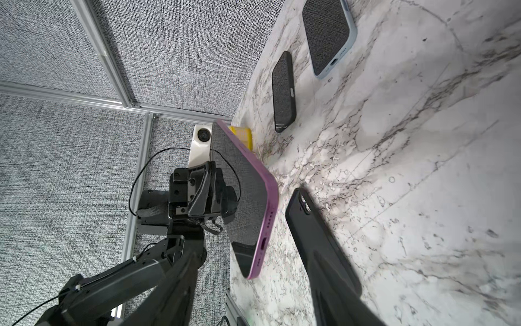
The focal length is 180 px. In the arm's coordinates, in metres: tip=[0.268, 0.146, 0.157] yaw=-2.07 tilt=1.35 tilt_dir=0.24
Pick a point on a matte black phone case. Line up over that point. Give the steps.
Matte black phone case: pixel (318, 234)
Going straight down, the gripper lands at: (431, 248)
Error right in the picture ≈ -0.125 m
Error up in the picture ≈ 0.005 m
Picture right, in the arm's axes = (cos(yaw), sin(yaw)) = (cos(-2.07), sin(-2.07)) = (-0.479, -0.878)
Picture up, in the arm's axes = (-sin(yaw), cos(yaw)) = (0.878, -0.479)
Move = error right * picture right + error up * picture up = -0.125 * (-0.479, -0.878) + 0.005 * (0.878, -0.479) = (0.064, 0.107) m
Goal = tip + move = (0.268, 0.146) + (0.064, 0.107) = (0.332, 0.253) m
Distance to move = sqrt(0.064^2 + 0.107^2) = 0.125 m
Already lined up (within 0.02 m)? 0.125 >= 0.02, so no
